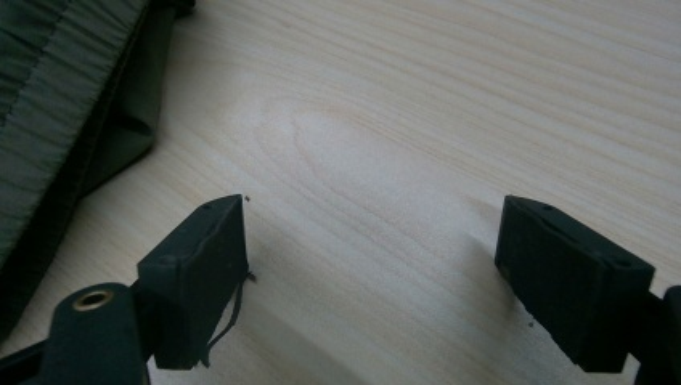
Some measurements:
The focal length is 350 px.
How far off is point <564, 166> from whoever took this picture?
About 12.6 centimeters
Looking at this photo, what's the depth of point <535, 315>?
About 7.7 centimeters
What's the depth of point <323, 103> in this frame?
About 14.1 centimeters
